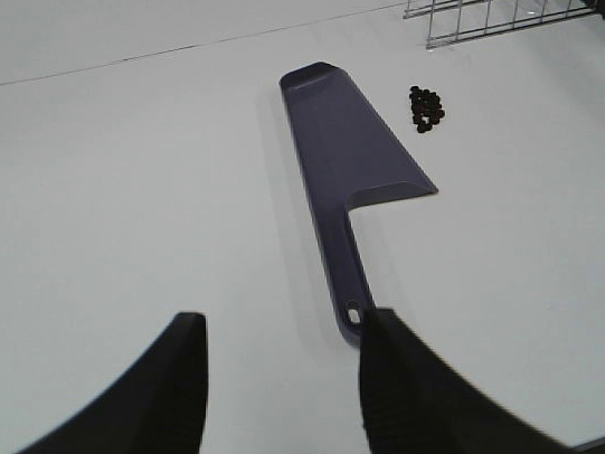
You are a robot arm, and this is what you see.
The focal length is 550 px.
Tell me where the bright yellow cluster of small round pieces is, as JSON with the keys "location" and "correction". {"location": "on the white surface, toward the upper right", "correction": "the small round pieces are dark, not bright yellow"}
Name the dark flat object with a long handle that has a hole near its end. It is a dustpan.
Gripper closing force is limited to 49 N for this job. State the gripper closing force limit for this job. 49 N
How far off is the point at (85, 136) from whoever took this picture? 57.9 cm
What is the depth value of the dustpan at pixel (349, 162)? 52.6 cm
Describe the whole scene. A dark dustpan lies on a plain white surface, with a small cluster of dark round pieces to the right of its pan. Part of a wire rack or basket shows at the top right, and two black gripper fingers reach in from the bottom.
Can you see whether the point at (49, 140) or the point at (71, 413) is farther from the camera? The point at (49, 140)
